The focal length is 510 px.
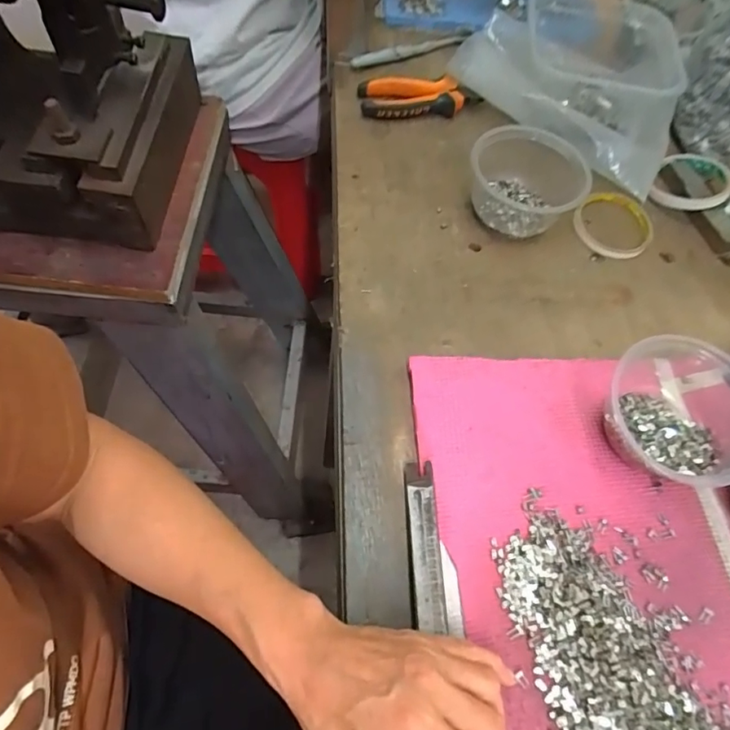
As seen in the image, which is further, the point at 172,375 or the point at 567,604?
the point at 172,375

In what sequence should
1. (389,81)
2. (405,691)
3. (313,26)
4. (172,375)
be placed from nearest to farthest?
(405,691) < (389,81) < (172,375) < (313,26)

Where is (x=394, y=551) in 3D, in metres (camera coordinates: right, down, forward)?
(0.022, 0.139, 0.375)

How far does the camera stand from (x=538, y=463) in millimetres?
400

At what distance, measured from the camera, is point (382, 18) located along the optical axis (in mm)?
685

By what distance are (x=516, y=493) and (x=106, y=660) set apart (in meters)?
0.334

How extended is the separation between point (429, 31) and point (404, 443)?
1.943ft

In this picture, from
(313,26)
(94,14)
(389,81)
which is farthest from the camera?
(313,26)

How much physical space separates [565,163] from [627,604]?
1.353 feet

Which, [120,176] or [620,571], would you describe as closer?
[620,571]

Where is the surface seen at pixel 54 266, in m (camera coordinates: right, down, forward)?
(-0.301, -0.096, 0.490)

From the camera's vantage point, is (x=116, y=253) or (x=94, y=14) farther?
(x=116, y=253)

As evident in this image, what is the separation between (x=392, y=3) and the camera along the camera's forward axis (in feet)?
2.256

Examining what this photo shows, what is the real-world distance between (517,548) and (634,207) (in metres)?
0.403

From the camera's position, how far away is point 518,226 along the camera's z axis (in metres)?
0.513

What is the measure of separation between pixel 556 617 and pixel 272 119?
0.802 meters

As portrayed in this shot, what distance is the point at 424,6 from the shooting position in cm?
67.3

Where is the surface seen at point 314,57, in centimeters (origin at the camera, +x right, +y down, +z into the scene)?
(-8.1, -48.8, 80.2)

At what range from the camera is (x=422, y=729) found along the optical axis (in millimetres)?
258

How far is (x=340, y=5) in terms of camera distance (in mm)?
714

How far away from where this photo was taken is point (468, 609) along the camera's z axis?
0.345 meters

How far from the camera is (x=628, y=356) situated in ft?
1.286

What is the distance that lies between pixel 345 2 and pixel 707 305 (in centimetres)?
61.4
